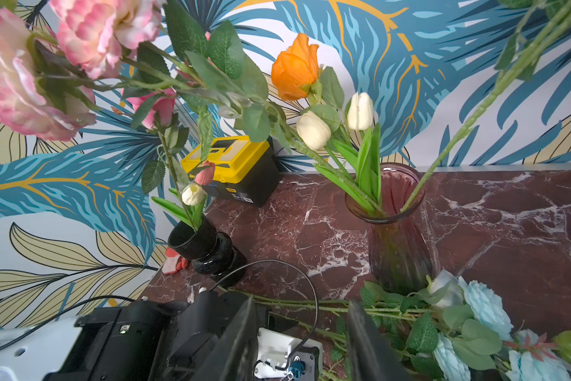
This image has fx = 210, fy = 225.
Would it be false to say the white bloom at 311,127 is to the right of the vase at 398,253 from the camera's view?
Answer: yes
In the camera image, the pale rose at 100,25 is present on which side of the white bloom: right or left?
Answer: left
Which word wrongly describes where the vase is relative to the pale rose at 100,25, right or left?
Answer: left
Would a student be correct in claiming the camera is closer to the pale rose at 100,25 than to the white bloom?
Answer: yes
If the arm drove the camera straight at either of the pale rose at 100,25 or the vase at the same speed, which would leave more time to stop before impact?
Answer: the vase
